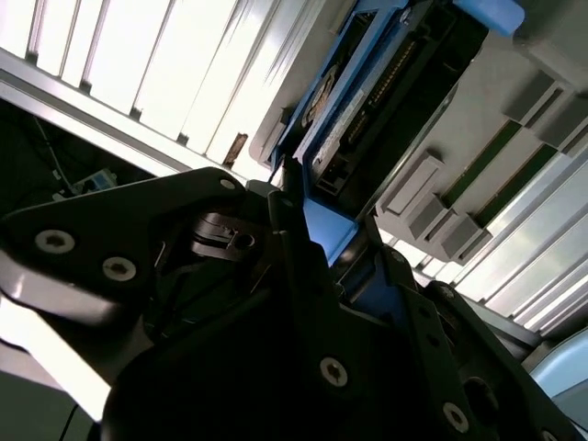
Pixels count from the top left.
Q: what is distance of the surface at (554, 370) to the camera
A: 34.9 centimetres
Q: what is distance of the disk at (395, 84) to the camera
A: 11.9 centimetres
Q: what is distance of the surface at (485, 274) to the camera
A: 34.1 centimetres
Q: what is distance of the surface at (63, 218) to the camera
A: 7.1 centimetres
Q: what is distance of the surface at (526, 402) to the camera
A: 8.3 centimetres
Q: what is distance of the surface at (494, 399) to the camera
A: 8.7 centimetres
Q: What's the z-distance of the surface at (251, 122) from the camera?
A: 28.1 centimetres
